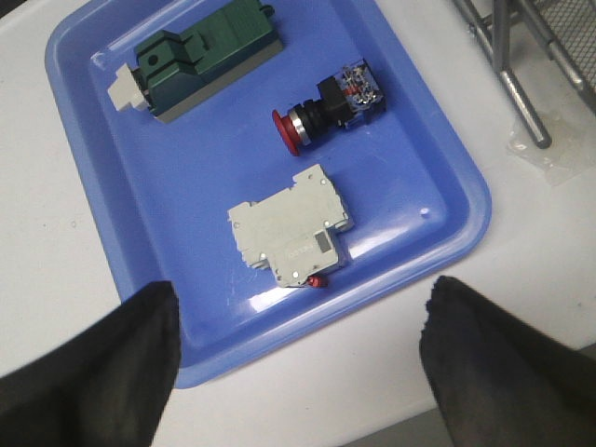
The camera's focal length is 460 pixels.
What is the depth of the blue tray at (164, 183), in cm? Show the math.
True size ~ 26.0 cm
Edge pixels: (95, 218), (411, 62)
Apparent size = sqrt((411 - 95)**2 + (218 - 62)**2) = 352 px
Distance from the camera = focal length * true size / apparent size = 460 * 26.0 / 352 = 34.0 cm
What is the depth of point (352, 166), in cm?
33.5
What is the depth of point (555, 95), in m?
0.31
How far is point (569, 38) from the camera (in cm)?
30.7
